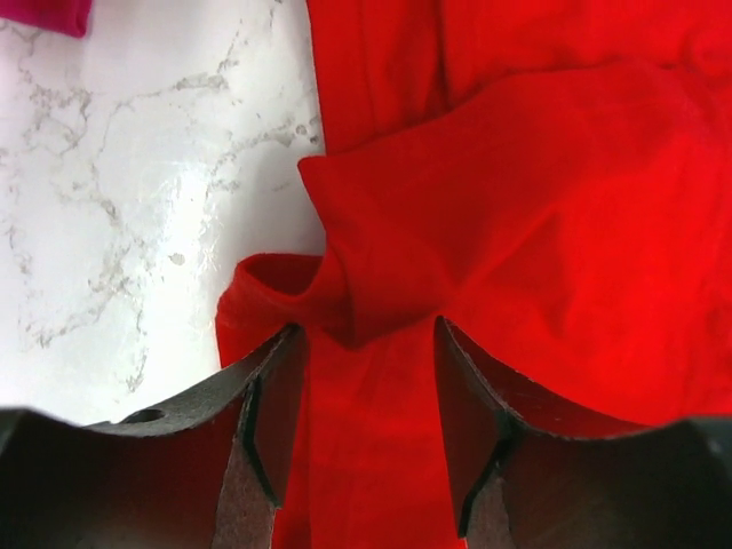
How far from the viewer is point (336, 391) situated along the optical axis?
0.16m

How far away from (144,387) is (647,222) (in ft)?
0.64

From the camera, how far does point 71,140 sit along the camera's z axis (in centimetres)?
14.0

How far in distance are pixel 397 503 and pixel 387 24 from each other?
174 millimetres

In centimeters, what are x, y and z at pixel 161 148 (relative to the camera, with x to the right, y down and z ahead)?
(-6.9, -4.2, 14.6)

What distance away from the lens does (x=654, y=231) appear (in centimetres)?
17.0

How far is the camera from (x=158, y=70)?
14.2 cm

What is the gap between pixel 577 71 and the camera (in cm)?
15.6

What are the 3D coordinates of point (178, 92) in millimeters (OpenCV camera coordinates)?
(-63, -60, 144)

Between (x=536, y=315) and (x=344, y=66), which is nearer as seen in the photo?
(x=344, y=66)

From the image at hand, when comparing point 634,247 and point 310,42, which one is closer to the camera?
point 310,42

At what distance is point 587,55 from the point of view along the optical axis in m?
0.16

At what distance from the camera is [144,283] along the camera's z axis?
15.2 cm

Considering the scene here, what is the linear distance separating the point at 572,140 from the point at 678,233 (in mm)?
66

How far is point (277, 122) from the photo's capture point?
15.2cm

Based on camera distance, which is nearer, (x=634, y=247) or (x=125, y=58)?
(x=125, y=58)
